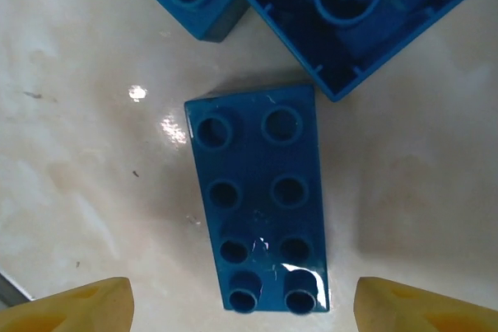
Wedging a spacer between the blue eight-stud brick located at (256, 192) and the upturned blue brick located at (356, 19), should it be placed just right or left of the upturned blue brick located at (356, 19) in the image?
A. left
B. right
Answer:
A
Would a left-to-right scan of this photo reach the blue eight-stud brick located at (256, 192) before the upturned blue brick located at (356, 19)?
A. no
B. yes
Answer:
B
